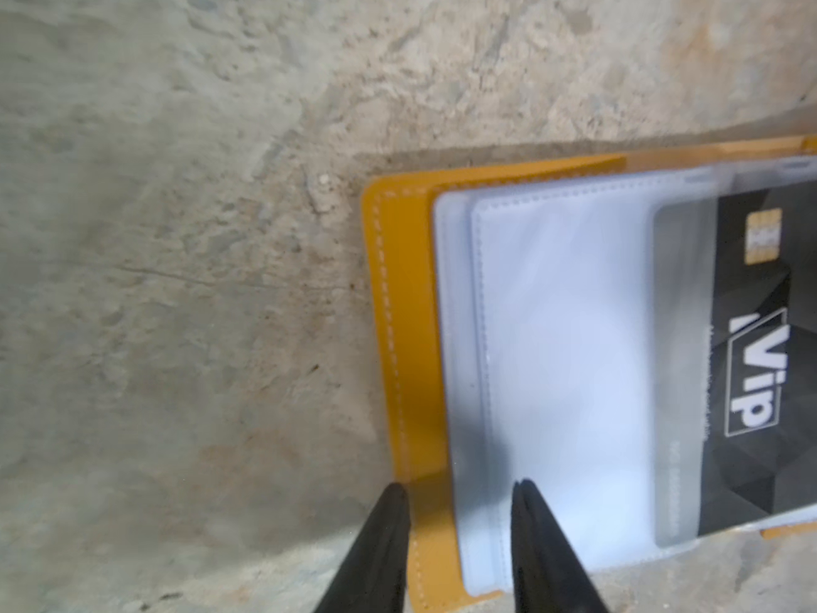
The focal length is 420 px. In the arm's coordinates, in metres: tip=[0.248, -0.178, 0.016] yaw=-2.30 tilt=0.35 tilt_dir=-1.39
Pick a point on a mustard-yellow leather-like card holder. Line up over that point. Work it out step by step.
Mustard-yellow leather-like card holder: at (399, 319)
Where the gripper would land: (460, 488)
Offset right in the picture: about -0.013 m
Offset up in the picture: about 0.040 m
Picture right, in the arm's axes = (cos(yaw), sin(yaw)) = (cos(-2.30), sin(-2.30)) = (-0.666, -0.746)
Picture up, in the arm's axes = (-sin(yaw), cos(yaw)) = (0.746, -0.666)
Move = offset right * picture right + offset up * picture up = -0.013 * (-0.666, -0.746) + 0.040 * (0.746, -0.666) = (0.038, -0.017) m
New position = tip + move = (0.248, -0.178) + (0.038, -0.017) = (0.286, -0.195) m
Length of the move = sqrt(0.038^2 + (-0.017)^2) = 0.042 m
Lined up before the move (within 0.02 m)? 0.042 >= 0.02, so no
